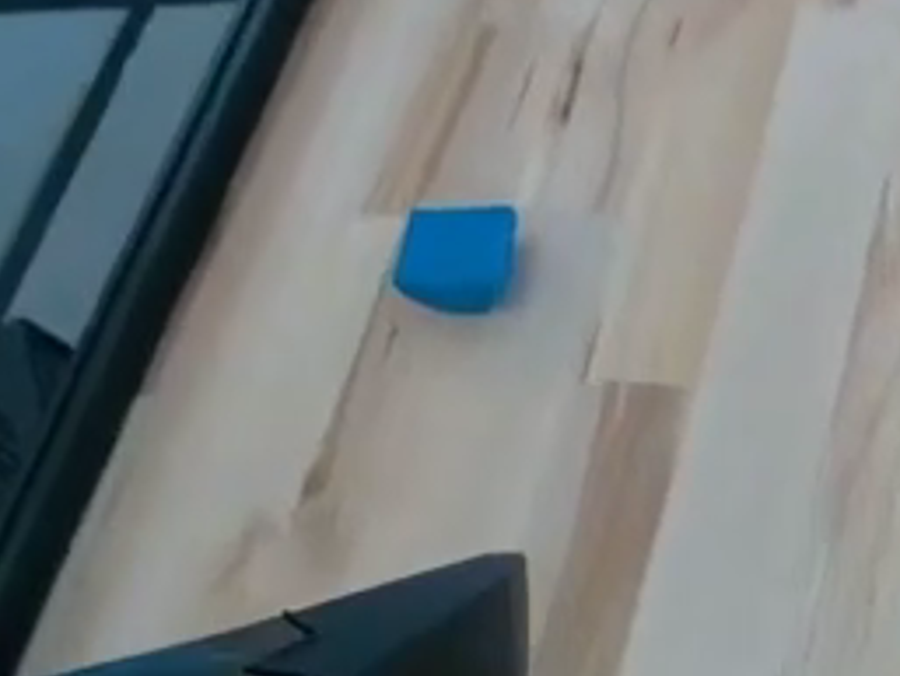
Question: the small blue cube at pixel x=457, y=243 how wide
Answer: 4.0cm

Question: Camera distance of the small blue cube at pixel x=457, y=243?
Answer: 38.6cm

